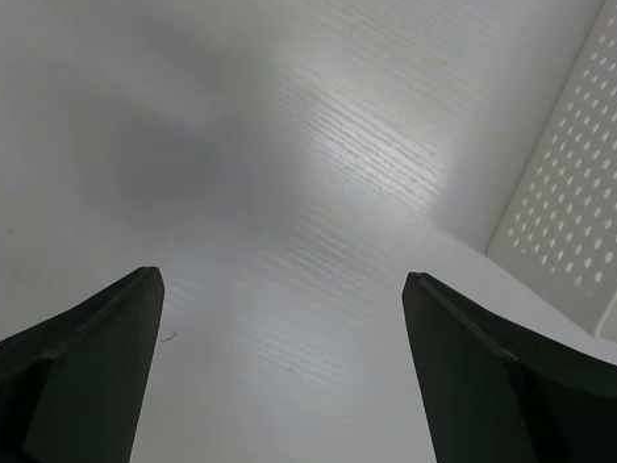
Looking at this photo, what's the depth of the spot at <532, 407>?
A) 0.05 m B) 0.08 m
B
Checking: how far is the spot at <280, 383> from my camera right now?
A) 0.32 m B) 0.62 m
A
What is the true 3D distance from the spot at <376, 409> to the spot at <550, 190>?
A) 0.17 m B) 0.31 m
A
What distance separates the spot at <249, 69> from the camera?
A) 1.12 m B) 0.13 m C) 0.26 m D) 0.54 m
C
